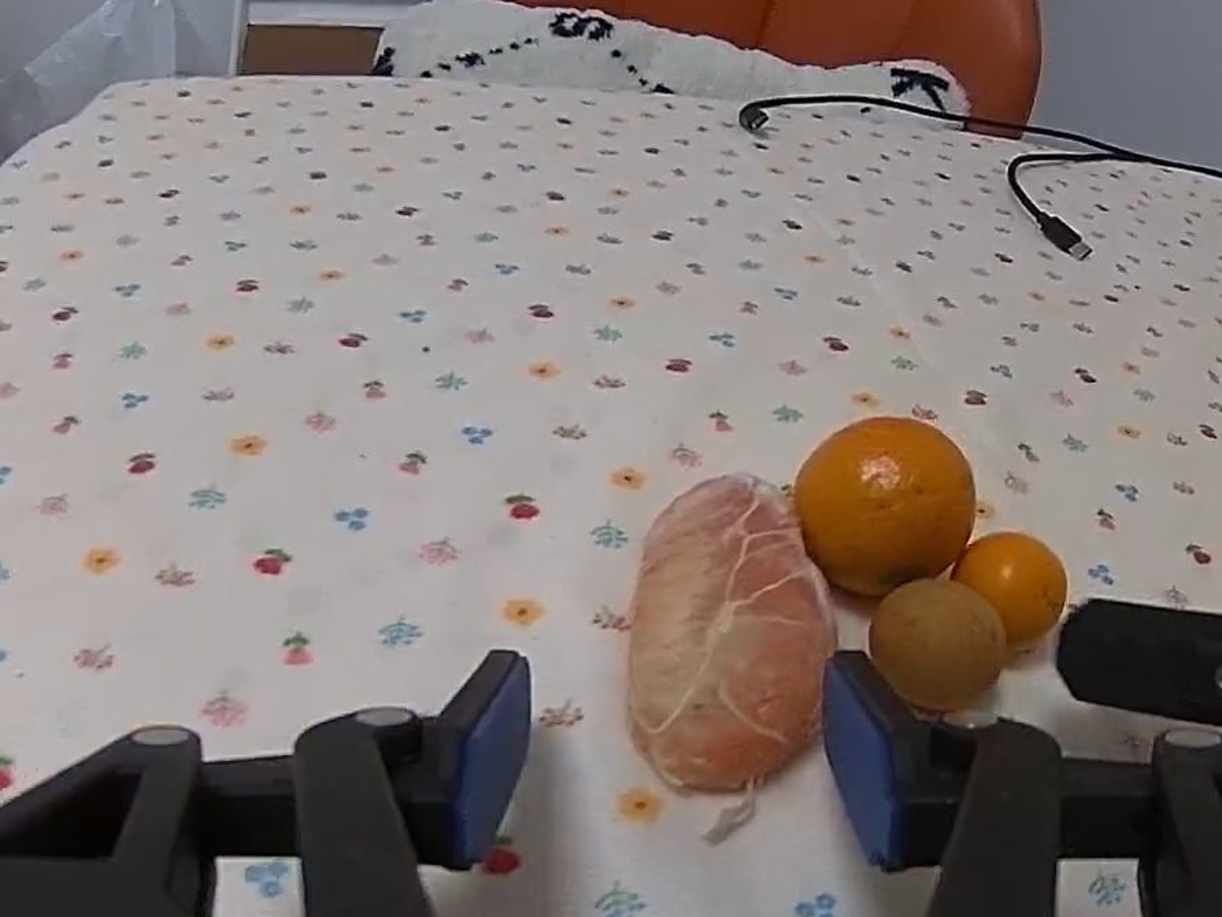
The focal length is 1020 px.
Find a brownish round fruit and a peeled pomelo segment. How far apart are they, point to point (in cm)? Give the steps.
Brownish round fruit: at (933, 632), depth ≈ 17.4 cm
Peeled pomelo segment: at (734, 632), depth ≈ 16.8 cm
Gap across the image ≈ 3.6 cm
Depth gap = 17.4 - 16.8 = 0.6 cm
Straight-line distance = √(gap across the image² + depth gap²) = √(3.6² + 0.6²) = 3.6 cm
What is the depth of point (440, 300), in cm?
28.8
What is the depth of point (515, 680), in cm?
13.6
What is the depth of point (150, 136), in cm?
36.0
